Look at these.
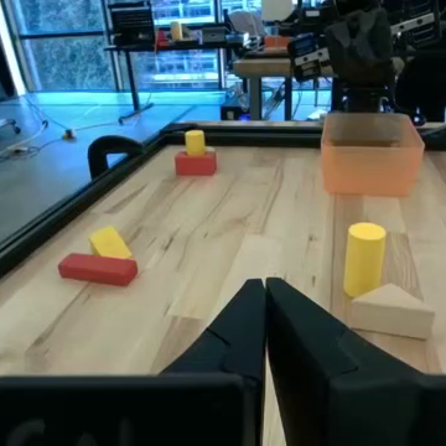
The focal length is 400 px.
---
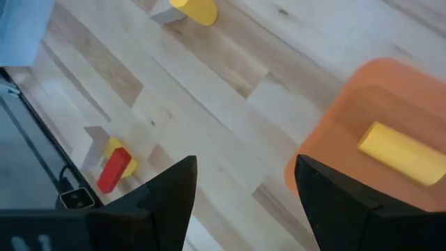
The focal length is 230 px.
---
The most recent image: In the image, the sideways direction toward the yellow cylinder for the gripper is right.
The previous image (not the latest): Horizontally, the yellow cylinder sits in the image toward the right.
